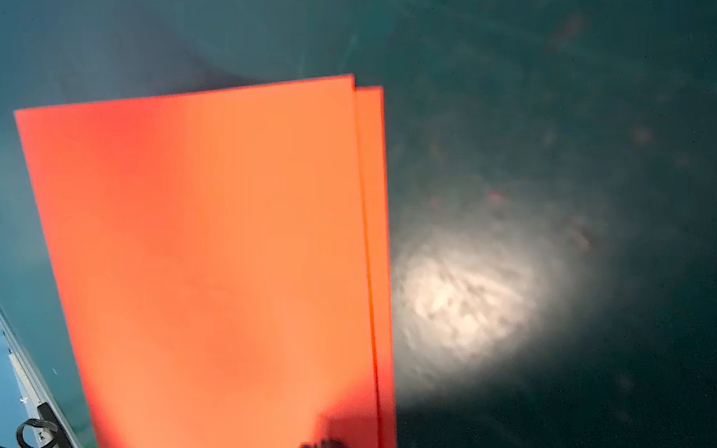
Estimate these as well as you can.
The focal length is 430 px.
### Which is farther away in this picture, point (315,173) or point (197,447)?
Seen from the camera, of point (315,173) and point (197,447) the further one is point (197,447).

### Along the viewing direction, how far away is point (270,14)? [cm]
Relative to the camera, point (270,14) sits at a depth of 7.1 cm.

### Tell me the distance from the viewpoint to point (9,440). [cm]
By my estimate, point (9,440) is 62.5 cm from the camera.

### How far do you reckon point (340,296) is from point (198,36)? [cm]
A string stretched from point (340,296) to point (198,36) would measure 5.7 cm.

### In this picture, how far from the camera is point (437,366)? [cm]
The camera sees point (437,366) at a depth of 6.9 cm.

### How far is point (198,36) from me, looking through this camera? [cm]
Point (198,36) is at a depth of 8.4 cm.

